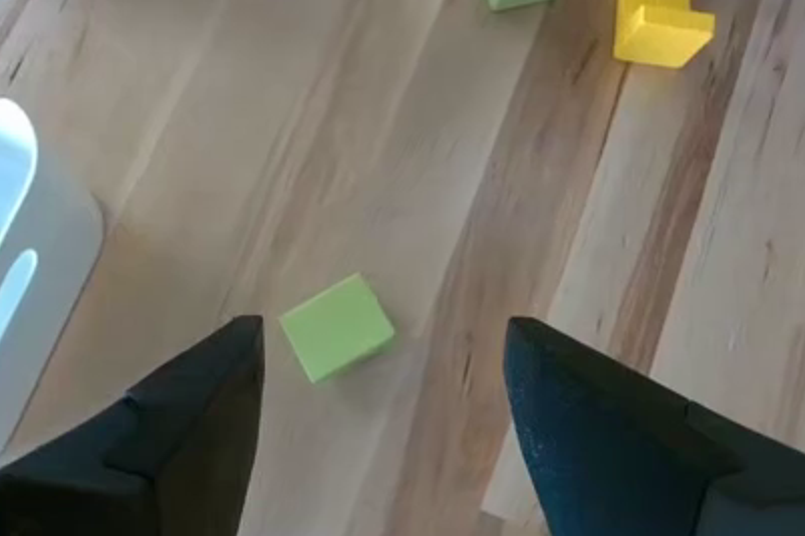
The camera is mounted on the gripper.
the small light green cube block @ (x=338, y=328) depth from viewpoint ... 9.7 inches
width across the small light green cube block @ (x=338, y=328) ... 1.5 inches
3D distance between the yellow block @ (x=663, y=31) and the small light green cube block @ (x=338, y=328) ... 7.0 inches
